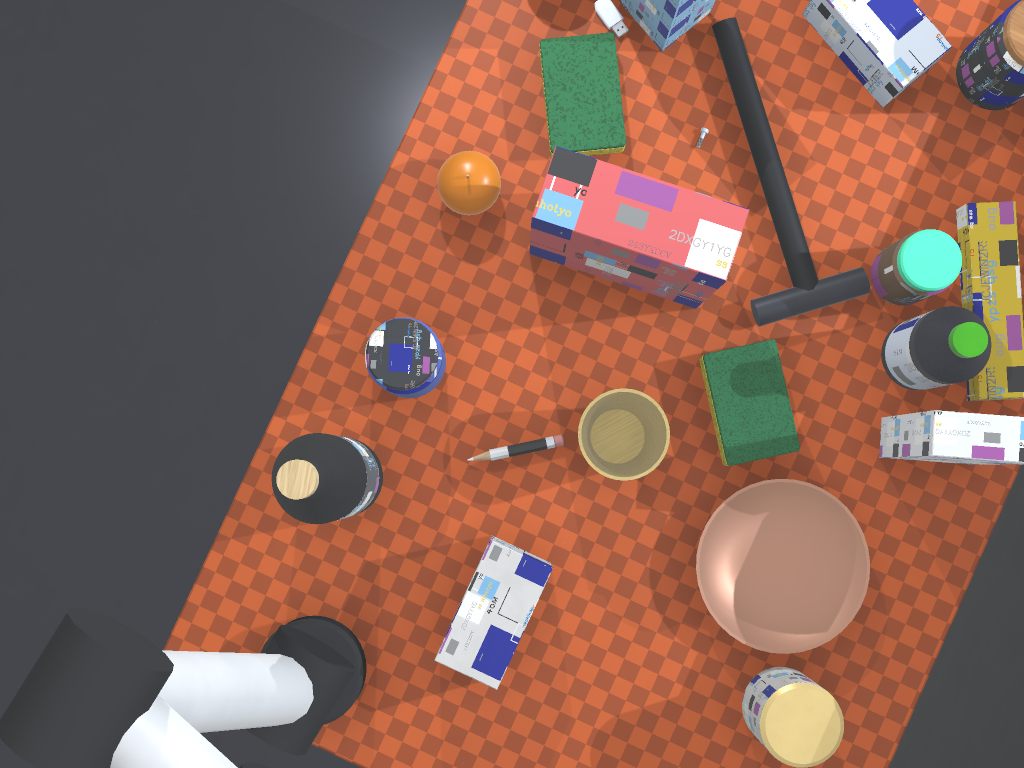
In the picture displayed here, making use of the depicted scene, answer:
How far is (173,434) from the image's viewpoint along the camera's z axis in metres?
2.297

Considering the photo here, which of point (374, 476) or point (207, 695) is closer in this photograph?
point (207, 695)

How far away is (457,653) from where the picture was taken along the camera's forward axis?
130.5 cm

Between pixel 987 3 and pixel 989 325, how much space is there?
322 mm

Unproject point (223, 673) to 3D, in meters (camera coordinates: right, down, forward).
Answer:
(-0.209, 0.210, 1.054)

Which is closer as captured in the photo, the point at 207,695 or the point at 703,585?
the point at 207,695

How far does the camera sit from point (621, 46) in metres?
1.420

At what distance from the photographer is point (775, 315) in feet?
4.527

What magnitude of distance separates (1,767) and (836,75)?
1.664m

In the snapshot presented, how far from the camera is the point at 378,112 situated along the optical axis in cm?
232.6

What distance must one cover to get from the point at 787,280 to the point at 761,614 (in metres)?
0.321

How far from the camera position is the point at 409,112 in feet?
7.631

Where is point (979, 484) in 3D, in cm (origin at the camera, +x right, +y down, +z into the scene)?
(44.8, 9.6, 139.4)

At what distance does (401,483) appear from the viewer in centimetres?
139.6

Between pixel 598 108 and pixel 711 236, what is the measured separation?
0.805ft

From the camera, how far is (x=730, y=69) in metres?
1.397
